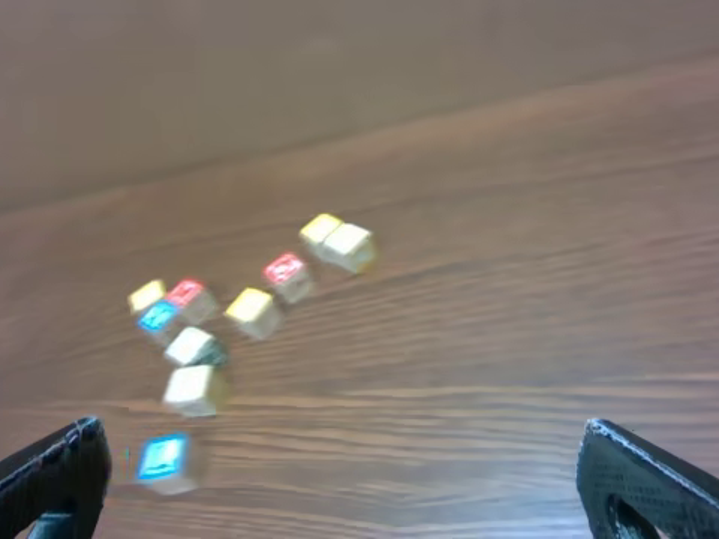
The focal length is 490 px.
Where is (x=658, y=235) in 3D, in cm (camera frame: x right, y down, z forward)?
(23.2, -2.6, 38.5)

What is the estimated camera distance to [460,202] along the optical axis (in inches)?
18.92

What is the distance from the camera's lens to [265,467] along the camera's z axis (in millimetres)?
347

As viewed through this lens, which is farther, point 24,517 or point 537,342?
point 537,342

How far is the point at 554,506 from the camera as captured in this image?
27.9 centimetres

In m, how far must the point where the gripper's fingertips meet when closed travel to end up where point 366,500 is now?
0.244

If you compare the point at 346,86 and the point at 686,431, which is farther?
the point at 346,86

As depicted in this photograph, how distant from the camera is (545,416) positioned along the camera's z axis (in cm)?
31.5

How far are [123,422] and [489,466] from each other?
1.010 ft

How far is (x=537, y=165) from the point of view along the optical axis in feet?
1.586

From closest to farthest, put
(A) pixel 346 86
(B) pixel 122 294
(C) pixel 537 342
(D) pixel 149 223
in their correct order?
(C) pixel 537 342 → (B) pixel 122 294 → (A) pixel 346 86 → (D) pixel 149 223

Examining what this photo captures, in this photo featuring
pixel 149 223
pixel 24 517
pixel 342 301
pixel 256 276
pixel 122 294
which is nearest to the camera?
pixel 24 517

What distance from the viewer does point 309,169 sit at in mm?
610

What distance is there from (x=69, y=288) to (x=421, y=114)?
490 millimetres

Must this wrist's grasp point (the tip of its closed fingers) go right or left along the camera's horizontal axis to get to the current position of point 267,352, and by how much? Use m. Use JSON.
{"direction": "left", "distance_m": 0.077}

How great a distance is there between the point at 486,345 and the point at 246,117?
17.70 inches

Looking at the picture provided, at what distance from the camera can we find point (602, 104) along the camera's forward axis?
1.703ft

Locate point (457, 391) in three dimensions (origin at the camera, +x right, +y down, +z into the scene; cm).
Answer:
(6.9, 8.6, 34.4)

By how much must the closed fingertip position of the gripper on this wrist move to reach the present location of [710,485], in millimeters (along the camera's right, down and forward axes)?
(52, -5, -27)

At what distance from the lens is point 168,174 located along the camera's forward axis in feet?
2.390

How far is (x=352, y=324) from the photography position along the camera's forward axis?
0.415m

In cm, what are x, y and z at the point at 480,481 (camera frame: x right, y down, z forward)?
(7.3, 13.0, 30.0)

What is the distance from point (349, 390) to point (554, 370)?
0.481 ft

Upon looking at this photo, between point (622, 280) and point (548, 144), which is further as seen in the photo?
point (548, 144)

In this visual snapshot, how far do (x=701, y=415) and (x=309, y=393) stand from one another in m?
0.256

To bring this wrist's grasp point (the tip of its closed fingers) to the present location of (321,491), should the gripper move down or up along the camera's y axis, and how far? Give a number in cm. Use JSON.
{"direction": "down", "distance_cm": 11.4}

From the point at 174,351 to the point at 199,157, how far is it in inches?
14.81
